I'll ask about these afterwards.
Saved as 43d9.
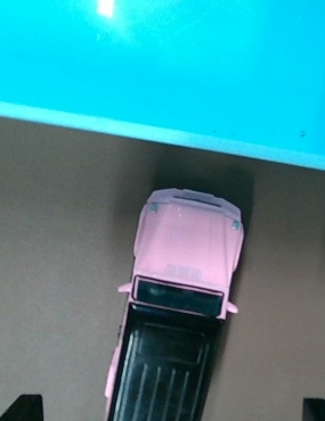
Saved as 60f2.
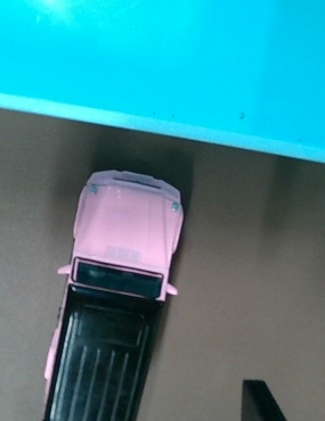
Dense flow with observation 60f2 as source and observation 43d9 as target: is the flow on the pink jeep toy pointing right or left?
right
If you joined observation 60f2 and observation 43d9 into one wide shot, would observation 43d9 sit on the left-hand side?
yes
